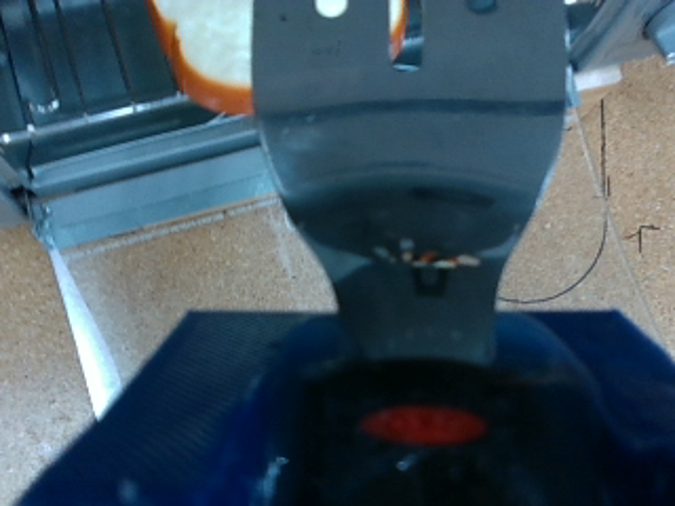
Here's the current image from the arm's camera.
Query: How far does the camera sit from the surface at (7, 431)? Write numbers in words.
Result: Thirty-five centimetres.
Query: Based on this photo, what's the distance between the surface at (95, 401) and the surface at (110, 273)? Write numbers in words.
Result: Seven centimetres.
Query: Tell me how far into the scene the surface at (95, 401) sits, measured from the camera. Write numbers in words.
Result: Thirty-six centimetres.
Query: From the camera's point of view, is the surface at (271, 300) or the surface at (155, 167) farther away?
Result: The surface at (271, 300).
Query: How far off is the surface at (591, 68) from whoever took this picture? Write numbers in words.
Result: Thirty-five centimetres.
